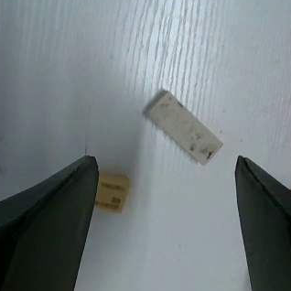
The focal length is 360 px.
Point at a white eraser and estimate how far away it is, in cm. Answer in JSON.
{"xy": [182, 126], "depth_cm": 23.5}
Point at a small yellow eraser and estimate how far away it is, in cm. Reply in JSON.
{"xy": [110, 191], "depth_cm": 23.0}
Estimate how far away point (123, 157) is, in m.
0.239
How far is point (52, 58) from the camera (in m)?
0.216
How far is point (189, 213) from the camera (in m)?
0.259
